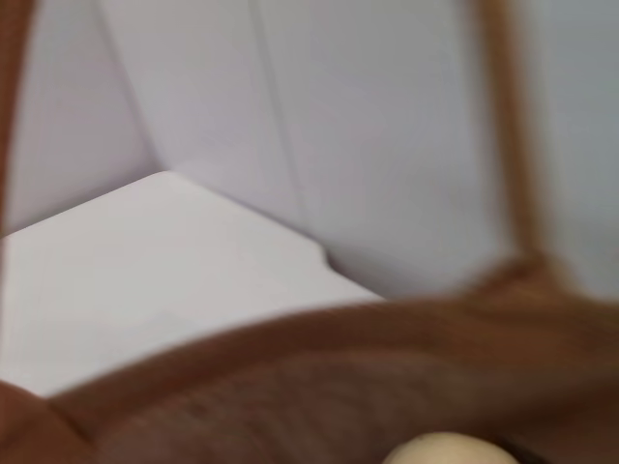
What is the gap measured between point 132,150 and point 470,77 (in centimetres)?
56.5

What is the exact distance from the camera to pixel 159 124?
75.5 centimetres

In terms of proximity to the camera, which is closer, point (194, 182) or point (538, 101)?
point (538, 101)

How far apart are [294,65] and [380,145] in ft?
0.326

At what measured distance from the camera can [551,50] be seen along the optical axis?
0.306 meters

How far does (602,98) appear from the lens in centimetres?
29.8

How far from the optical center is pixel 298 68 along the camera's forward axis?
0.466 meters

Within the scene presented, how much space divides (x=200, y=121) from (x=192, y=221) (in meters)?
0.112

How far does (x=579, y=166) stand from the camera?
32.6 centimetres

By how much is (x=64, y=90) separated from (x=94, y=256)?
0.230 m

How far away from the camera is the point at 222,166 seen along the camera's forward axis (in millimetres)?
664

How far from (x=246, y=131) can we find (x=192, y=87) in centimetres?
9.3

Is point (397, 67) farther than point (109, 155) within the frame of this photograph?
No

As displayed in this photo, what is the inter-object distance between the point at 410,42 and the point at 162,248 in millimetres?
360

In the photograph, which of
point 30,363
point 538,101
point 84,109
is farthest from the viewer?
point 84,109

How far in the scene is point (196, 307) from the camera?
20.49 inches

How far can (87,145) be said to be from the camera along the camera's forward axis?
0.758 metres

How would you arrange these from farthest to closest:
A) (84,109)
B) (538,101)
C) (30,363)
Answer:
(84,109)
(30,363)
(538,101)

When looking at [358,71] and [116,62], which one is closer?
[358,71]

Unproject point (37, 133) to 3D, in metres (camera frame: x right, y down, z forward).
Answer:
(-0.337, -0.120, 0.714)

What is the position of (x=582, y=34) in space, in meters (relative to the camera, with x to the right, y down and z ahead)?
(0.130, -0.098, 0.289)

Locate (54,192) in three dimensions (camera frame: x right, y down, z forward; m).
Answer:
(-0.332, -0.052, 0.750)

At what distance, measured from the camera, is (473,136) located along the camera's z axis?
0.367 meters
